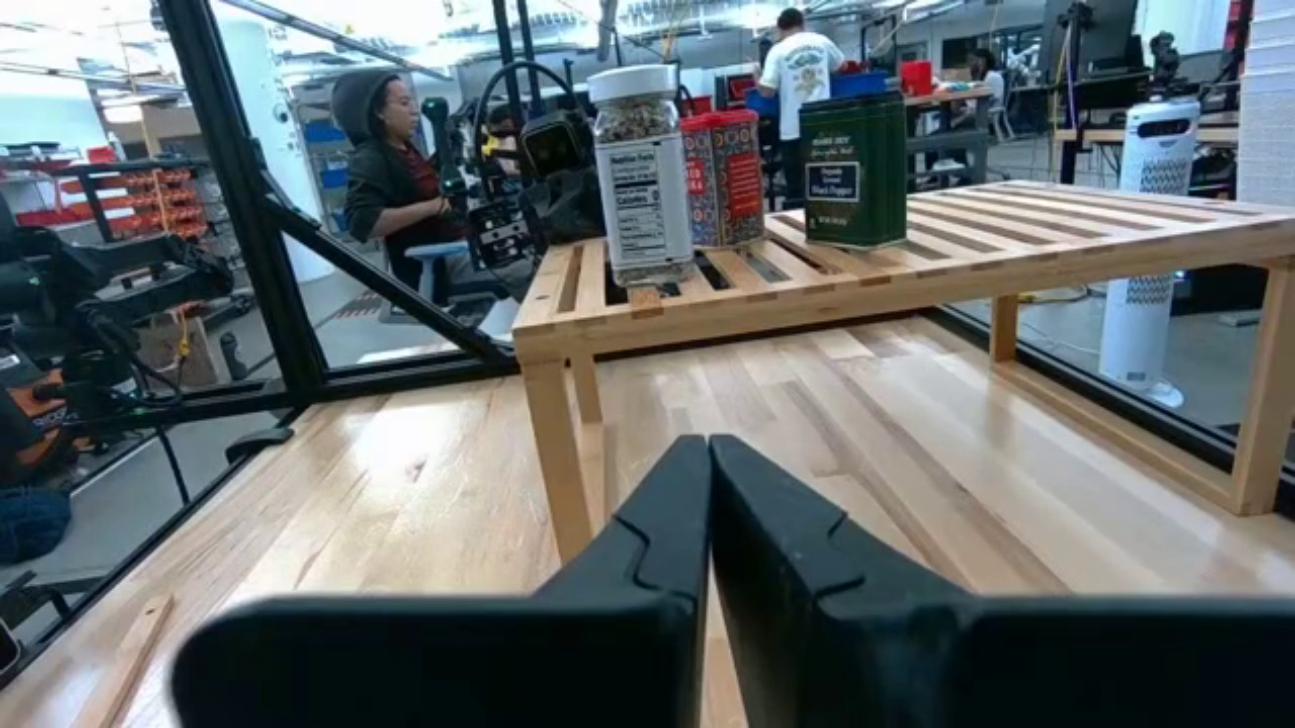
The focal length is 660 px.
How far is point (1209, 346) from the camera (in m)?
2.619
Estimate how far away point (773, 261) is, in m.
0.386
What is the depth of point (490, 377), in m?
0.767
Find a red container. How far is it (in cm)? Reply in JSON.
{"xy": [721, 138], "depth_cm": 41.1}
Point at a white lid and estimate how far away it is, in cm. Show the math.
Position in the image: (636, 79)
Opposite edges: (590, 88), (676, 76)
Size in the image = sqrt((676 - 590)^2 + (88 - 76)^2) = 87 px
Physical size: about 4.5 cm
Distance from the camera = focal length * physical size / size in the image = 660 * 4.5 / 87 = 34.1 cm
